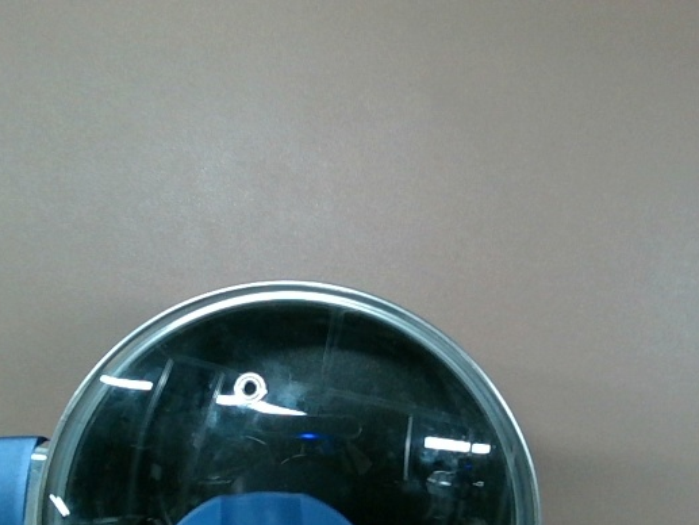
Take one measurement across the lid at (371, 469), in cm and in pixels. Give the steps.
True size ≈ 16.3 cm
Edge pixels: (69, 405), (537, 504)
Size in the image = √((537 - 69)² + (504 - 405)²) = 478 px
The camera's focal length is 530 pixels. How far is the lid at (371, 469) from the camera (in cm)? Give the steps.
Distance = focal length × true size / size in the image = 530 × 16.3 / 478 = 18.1 cm
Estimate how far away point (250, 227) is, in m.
0.265
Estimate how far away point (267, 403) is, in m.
0.176
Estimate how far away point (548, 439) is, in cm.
26.7
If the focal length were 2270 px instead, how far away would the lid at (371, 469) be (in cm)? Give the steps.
Distance = focal length × true size / size in the image = 2270 × 16.3 / 478 = 77.4 cm
